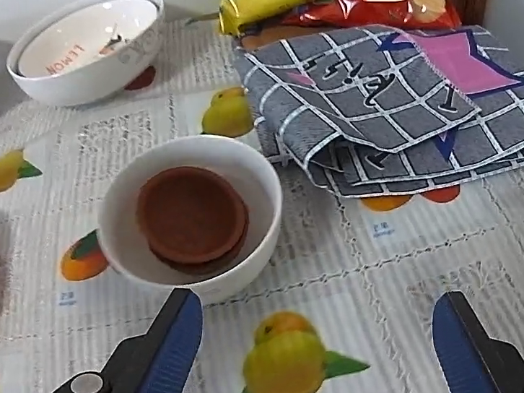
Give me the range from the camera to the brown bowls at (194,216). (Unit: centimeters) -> It's roughly 27.9 cm from the lens.
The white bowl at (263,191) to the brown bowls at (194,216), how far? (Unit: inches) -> About 1.9 in apart.
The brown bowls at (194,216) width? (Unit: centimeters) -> It's about 7.2 cm across.
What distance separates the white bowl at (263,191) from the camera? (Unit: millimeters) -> It's 294 mm away.
